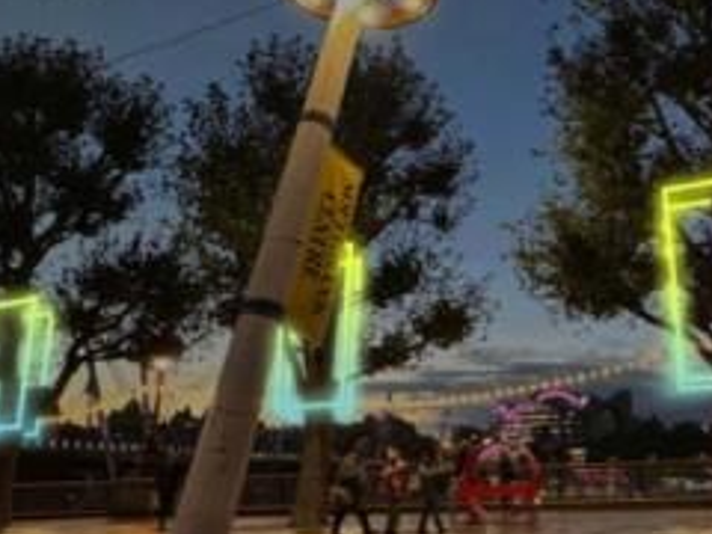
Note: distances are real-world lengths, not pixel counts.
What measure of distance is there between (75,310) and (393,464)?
14211 millimetres

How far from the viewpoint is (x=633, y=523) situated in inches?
646

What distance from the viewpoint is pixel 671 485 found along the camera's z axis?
2094 centimetres

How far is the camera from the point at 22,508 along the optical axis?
106 ft

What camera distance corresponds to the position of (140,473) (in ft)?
99.4

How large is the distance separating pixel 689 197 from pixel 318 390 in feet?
31.8

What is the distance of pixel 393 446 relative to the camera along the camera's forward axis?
65.4 ft

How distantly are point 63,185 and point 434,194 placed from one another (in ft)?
35.0

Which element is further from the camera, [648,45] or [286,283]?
[648,45]

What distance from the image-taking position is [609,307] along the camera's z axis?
18.4m

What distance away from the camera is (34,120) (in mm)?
26474

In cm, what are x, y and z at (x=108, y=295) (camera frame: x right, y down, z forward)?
(-677, 76, 2743)

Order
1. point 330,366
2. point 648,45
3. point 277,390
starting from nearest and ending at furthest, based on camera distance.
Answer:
point 277,390
point 648,45
point 330,366

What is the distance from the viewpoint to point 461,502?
66.6 ft

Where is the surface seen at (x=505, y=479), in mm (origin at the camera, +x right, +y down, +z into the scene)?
(3932, 5512, 22349)

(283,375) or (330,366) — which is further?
(330,366)

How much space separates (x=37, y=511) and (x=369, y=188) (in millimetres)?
17599

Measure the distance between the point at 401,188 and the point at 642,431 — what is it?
49000 mm

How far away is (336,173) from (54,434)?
2763 inches

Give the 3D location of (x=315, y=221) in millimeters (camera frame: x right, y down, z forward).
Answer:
(-451, -622, 11911)

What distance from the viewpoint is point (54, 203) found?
26700 millimetres

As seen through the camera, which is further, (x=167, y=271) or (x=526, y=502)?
(x=167, y=271)

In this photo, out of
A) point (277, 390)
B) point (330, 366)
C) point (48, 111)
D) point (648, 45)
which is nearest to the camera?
point (277, 390)
